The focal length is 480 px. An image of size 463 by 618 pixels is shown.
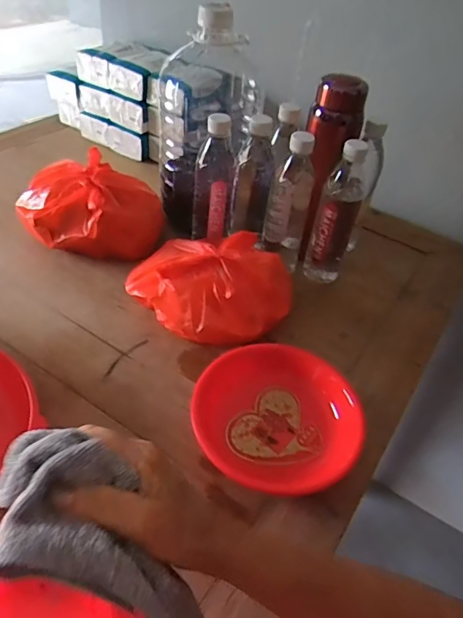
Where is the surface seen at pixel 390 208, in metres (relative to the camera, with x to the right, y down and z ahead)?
(0.418, -0.264, 1.251)

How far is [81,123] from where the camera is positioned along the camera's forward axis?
40.53 inches

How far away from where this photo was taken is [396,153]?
3.628ft

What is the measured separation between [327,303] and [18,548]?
53.3 centimetres

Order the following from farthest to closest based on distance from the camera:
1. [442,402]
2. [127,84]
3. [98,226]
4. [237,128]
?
[442,402]
[127,84]
[237,128]
[98,226]

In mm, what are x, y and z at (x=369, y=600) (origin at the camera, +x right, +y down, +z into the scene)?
(88, 186, 304)

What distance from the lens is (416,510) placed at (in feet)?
4.534

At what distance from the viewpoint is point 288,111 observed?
0.694 meters

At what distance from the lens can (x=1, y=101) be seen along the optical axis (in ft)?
5.489

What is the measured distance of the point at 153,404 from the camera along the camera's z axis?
568mm

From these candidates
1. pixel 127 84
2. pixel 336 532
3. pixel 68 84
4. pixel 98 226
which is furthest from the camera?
pixel 68 84

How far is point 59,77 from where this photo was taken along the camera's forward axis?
997 millimetres

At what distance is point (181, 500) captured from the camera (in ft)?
0.955

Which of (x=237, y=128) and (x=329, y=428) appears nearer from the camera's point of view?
(x=329, y=428)

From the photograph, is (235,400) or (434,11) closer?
(235,400)

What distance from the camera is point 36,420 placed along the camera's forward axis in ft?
1.624

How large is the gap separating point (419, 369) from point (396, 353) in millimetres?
37

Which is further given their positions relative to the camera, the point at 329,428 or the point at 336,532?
the point at 329,428

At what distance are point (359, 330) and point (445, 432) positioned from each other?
70.3 cm

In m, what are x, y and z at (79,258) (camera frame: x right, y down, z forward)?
(-0.235, -0.079, 0.736)

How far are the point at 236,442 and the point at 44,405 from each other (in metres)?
0.226

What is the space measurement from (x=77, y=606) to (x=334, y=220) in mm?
559

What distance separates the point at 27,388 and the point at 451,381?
3.090 ft
